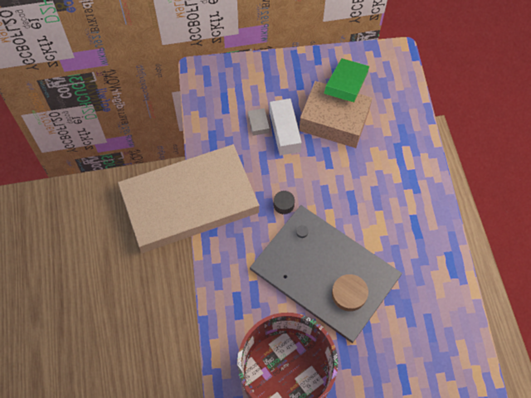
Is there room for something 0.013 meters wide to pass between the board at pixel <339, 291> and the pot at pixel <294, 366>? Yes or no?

Yes.

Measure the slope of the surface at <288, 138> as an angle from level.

0°.

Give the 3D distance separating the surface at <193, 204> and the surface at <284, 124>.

0.172 meters.

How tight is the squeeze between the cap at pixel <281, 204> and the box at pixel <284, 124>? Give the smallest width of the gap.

0.063 meters.

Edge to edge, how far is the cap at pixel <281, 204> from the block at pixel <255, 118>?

0.102 meters.

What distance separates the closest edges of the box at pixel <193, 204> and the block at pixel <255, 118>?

0.038 meters.

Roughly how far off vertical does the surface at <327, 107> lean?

90°.

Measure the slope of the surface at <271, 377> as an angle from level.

0°.

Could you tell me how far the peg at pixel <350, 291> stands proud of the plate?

0.013 meters.

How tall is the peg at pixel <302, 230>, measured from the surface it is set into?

0.007 meters.

